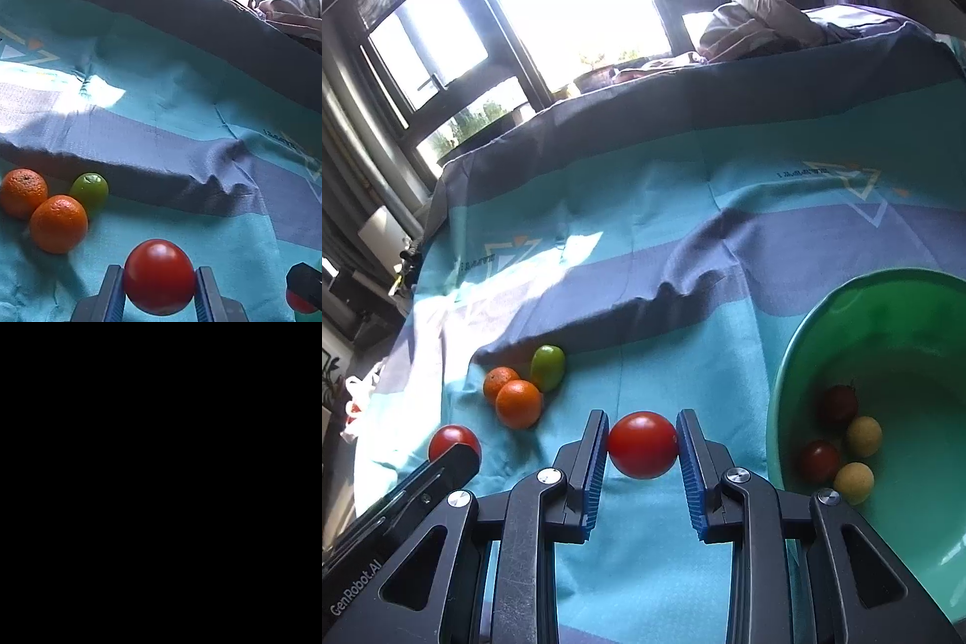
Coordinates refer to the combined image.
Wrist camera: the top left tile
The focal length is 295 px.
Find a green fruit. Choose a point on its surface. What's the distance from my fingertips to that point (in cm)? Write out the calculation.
Where the fingertips would meet: at (162, 278), depth ~ 13.1 cm
Green fruit: at (89, 190), depth ~ 24.5 cm
Ahead = object depth - fingertip depth = 24.5 - 13.1 = 11.4 cm
Right of the fingertips ~ -6.2 cm
Down from the fingertips ~ -4.4 cm
Distance = sqrt(ahead**2 + right**2 + down**2) = sqrt(11.4**2 + (-6.2)**2 + (-4.4)**2) = 13.7 cm
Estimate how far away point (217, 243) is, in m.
0.296
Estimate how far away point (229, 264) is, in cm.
28.2
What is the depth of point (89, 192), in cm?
24.4
